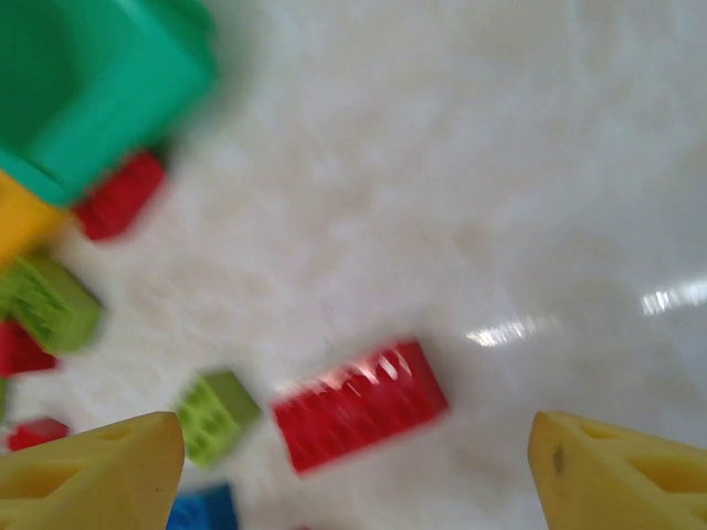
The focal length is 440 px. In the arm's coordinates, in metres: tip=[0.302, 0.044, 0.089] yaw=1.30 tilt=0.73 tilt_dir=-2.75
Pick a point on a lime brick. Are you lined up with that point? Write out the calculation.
Lime brick: pixel (215, 411)
Where the gripper would land if lowered straight down: (457, 383)
Offset right in the picture ≈ -0.104 m
Offset up in the picture ≈ -0.017 m
Picture right, in the arm's axes = (cos(yaw), sin(yaw)) = (cos(1.30), sin(1.30)) = (0.267, 0.964)
Picture up, in the arm's axes = (-sin(yaw), cos(yaw)) = (-0.964, 0.267)
Move = offset right × picture right + offset up × picture up = -0.104 × (0.267, 0.964) + (-0.017) × (-0.964, 0.267) = (-0.011, -0.105) m
New position = tip + move = (0.302, 0.044) + (-0.011, -0.105) = (0.291, -0.061) m
Length of the move = √((-0.011)² + (-0.105)²) = 0.106 m
Lined up (within 0.02 m)? 0.106 ≥ 0.02, so no
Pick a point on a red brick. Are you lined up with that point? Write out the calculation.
Red brick: pixel (359, 403)
Where the gripper would land if lowered straight down: (457, 383)
Offset right in the picture ≈ -0.031 m
Offset up in the picture ≈ -0.007 m
Picture right, in the arm's axes = (cos(yaw), sin(yaw)) = (cos(1.30), sin(1.30)) = (0.267, 0.964)
Picture up, in the arm's axes = (-sin(yaw), cos(yaw)) = (-0.964, 0.267)
Move = offset right × picture right + offset up × picture up = -0.031 × (0.267, 0.964) + (-0.007) × (-0.964, 0.267) = (-0.002, -0.032) m
New position = tip + move = (0.302, 0.044) + (-0.002, -0.032) = (0.300, 0.012) m
Length of the move = √((-0.002)² + (-0.032)²) = 0.032 m
Lined up (within 0.02 m)? 0.032 ≥ 0.02, so no
